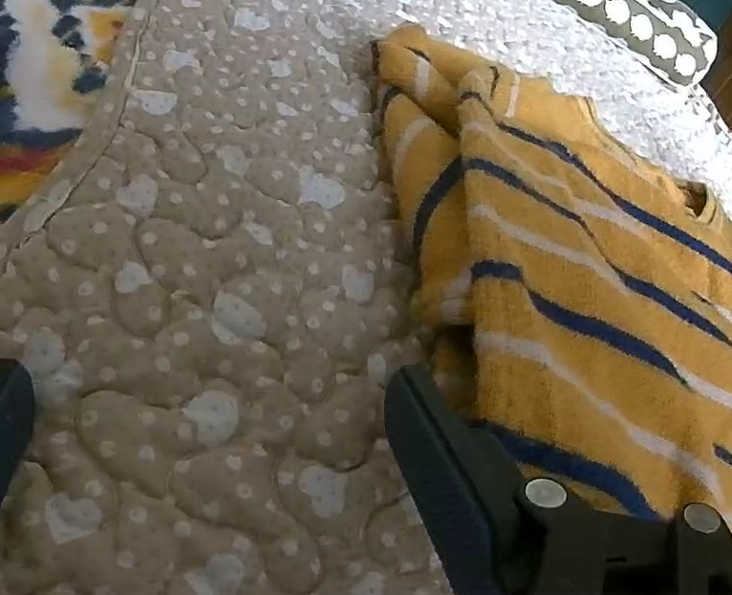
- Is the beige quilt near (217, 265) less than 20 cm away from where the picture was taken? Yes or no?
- Yes.
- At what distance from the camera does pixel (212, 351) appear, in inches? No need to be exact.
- 5 in.
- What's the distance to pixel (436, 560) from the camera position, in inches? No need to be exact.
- The depth is 5 in.
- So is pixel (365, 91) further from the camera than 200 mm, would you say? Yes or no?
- Yes.
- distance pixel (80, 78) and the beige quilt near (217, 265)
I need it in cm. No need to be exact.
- Best guess: 8 cm.
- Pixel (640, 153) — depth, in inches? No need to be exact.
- Close to 17 in.
